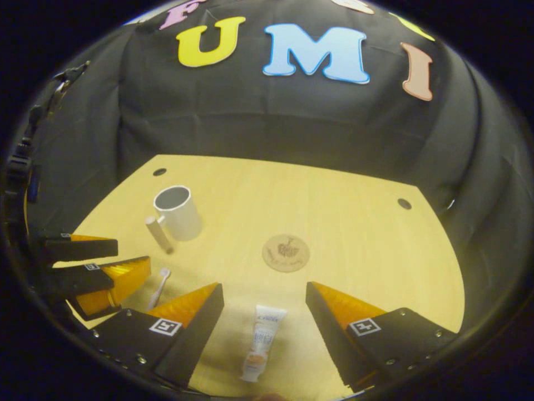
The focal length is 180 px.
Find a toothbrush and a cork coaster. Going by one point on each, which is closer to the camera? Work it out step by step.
Toothbrush: pixel (166, 270), depth ≈ 28.2 cm
Cork coaster: pixel (284, 252), depth ≈ 34.2 cm
Comparison: 28.2 < 34.2
Answer: toothbrush
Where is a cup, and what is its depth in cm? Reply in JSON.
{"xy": [173, 202], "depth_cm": 33.2}
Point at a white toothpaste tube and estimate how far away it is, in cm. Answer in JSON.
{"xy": [270, 315], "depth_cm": 23.6}
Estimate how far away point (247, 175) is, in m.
0.58
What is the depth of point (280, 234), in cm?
38.1
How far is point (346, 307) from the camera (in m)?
0.09
